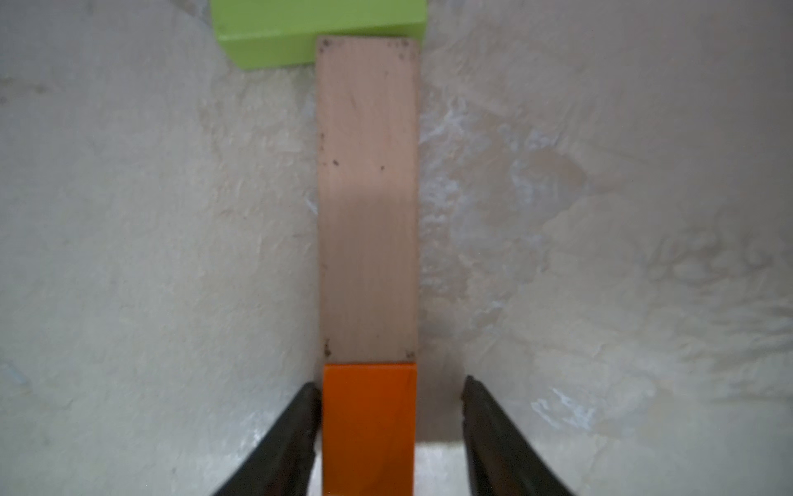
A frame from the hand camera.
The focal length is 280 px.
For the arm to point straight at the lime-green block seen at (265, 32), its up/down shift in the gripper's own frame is 4 inches up.
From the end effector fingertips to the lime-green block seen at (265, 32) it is 4 inches.
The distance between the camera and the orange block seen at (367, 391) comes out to 3 inches.
